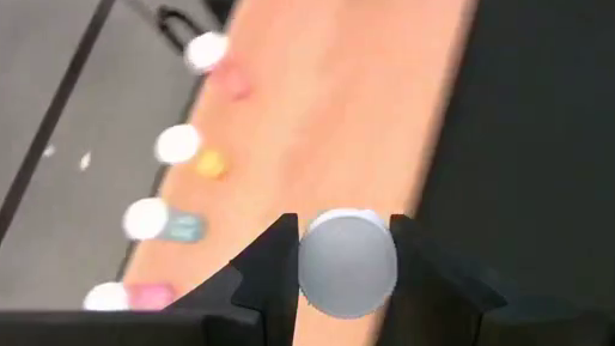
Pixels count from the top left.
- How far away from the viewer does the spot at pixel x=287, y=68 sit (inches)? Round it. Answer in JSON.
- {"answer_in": 13}
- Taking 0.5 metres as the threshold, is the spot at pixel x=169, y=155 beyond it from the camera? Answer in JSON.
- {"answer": false}
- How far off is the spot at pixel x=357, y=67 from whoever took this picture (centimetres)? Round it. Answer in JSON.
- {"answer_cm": 31}
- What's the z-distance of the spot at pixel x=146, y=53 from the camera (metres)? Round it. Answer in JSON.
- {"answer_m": 1.46}
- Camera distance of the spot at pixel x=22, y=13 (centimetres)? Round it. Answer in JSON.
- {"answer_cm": 165}
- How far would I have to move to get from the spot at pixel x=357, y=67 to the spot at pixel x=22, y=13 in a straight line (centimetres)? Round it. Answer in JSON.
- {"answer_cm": 193}
